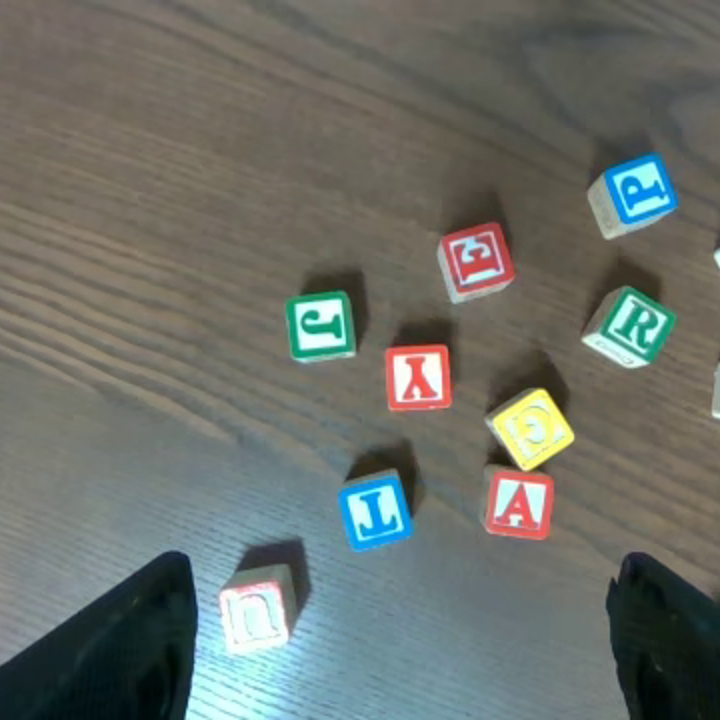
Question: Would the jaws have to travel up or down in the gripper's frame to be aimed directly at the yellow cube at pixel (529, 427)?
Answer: Down

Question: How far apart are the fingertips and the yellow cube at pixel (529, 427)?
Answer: Roughly 22.6 centimetres

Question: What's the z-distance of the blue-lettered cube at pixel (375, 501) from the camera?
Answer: Roughly 30.9 centimetres

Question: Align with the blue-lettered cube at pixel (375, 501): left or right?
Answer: Left

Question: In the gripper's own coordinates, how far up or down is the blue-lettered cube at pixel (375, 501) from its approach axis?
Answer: Down 12.4 centimetres

